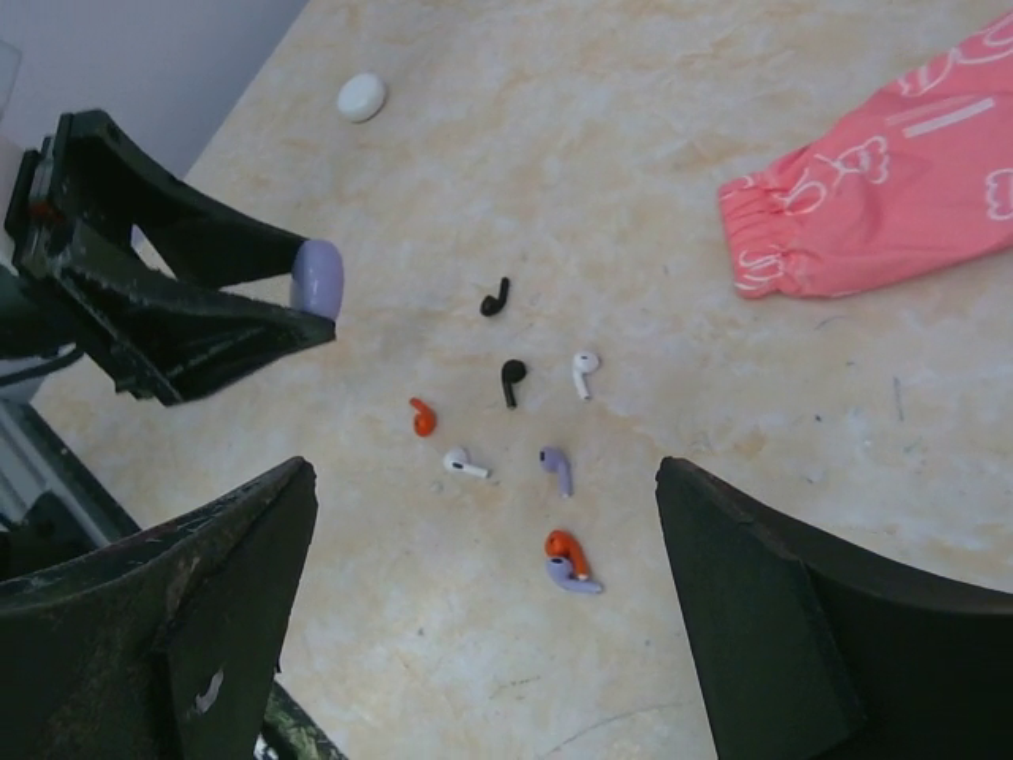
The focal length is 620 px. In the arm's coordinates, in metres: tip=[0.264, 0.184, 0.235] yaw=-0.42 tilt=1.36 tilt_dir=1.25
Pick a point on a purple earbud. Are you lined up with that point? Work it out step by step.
Purple earbud: pixel (554, 459)
Where the gripper would land if lowered straight down: (662, 593)
Gap right in the picture ≈ -0.053 m
Gap up in the picture ≈ 0.078 m
Picture right, in the arm's axes = (cos(yaw), sin(yaw)) = (cos(-0.42), sin(-0.42)) = (0.913, -0.408)
Picture up, in the arm's axes = (-sin(yaw), cos(yaw)) = (0.408, 0.913)
Move = gap right × picture right + gap up × picture up = -0.053 × (0.913, -0.408) + 0.078 × (0.408, 0.913) = (-0.017, 0.093) m
New position = tip + move = (0.264, 0.184) + (-0.017, 0.093) = (0.247, 0.277) m
Distance to move = √((-0.017)² + 0.093²) = 0.095 m
Lined up (within 0.02 m)? 0.095 ≥ 0.02, so no
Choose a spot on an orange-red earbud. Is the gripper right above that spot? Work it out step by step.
Orange-red earbud: pixel (561, 545)
Where the gripper would land if lowered straight down: (662, 593)
Gap right in the picture ≈ -0.052 m
Gap up in the picture ≈ 0.028 m
Picture right, in the arm's axes = (cos(yaw), sin(yaw)) = (cos(-0.42), sin(-0.42)) = (0.913, -0.408)
Picture up, in the arm's axes = (-sin(yaw), cos(yaw)) = (0.408, 0.913)
Move = gap right × picture right + gap up × picture up = -0.052 × (0.913, -0.408) + 0.028 × (0.408, 0.913) = (-0.036, 0.047) m
New position = tip + move = (0.264, 0.184) + (-0.036, 0.047) = (0.228, 0.231) m
Distance to move = √((-0.036)² + 0.047²) = 0.059 m
Lined up (within 0.02 m)? 0.059 ≥ 0.02, so no
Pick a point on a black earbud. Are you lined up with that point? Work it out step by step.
Black earbud: pixel (512, 372)
Where the gripper would land if lowered straight down: (662, 593)
Gap right in the picture ≈ -0.079 m
Gap up in the picture ≈ 0.143 m
Picture right, in the arm's axes = (cos(yaw), sin(yaw)) = (cos(-0.42), sin(-0.42)) = (0.913, -0.408)
Picture up, in the arm's axes = (-sin(yaw), cos(yaw)) = (0.408, 0.913)
Move = gap right × picture right + gap up × picture up = -0.079 × (0.913, -0.408) + 0.143 × (0.408, 0.913) = (-0.014, 0.163) m
New position = tip + move = (0.264, 0.184) + (-0.014, 0.163) = (0.250, 0.347) m
Distance to move = √((-0.014)² + 0.163²) = 0.164 m
Lined up (within 0.02 m)? 0.164 ≥ 0.02, so no
